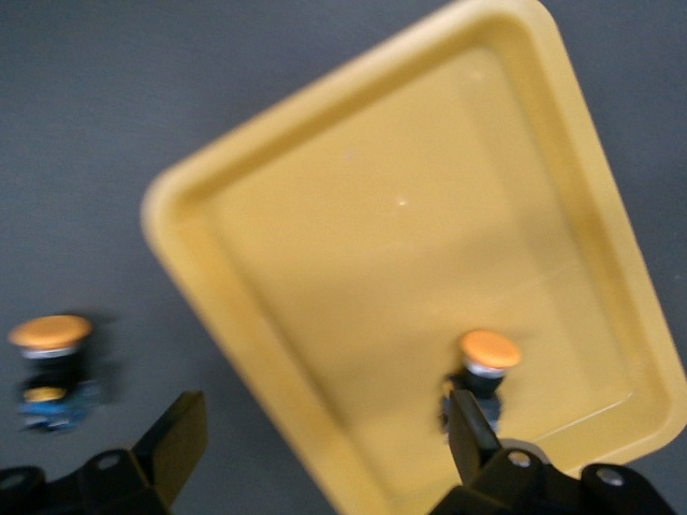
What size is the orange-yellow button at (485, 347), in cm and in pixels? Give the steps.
Real span ≈ 3.9 cm
Edge pixels: (461, 342), (519, 356)
Span in the image = √((519 - 461)² + (356 - 342)²) = 60 px
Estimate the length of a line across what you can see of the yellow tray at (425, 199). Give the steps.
Real span ≈ 27.1 cm
Edge pixels: (223, 349), (621, 202)
Span in the image = √((621 - 223)² + (349 - 202)²) = 424 px
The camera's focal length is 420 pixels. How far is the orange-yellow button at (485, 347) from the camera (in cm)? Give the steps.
Distance from the camera = focal length · real span / span in the image = 420 · 3.9 / 60 = 27.3 cm
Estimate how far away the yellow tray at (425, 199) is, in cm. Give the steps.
Distance from the camera = focal length · real span / span in the image = 420 · 27.1 / 424 = 26.8 cm
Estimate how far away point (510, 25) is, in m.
0.23
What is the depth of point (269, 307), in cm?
29.6
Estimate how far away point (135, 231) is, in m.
0.29
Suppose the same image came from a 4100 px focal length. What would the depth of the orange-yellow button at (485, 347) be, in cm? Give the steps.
Distance from the camera = focal length · real span / span in the image = 4100 · 3.9 / 60 = 266.5 cm
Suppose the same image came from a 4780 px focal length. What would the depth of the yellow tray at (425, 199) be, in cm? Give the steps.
Distance from the camera = focal length · real span / span in the image = 4780 · 27.1 / 424 = 305.5 cm
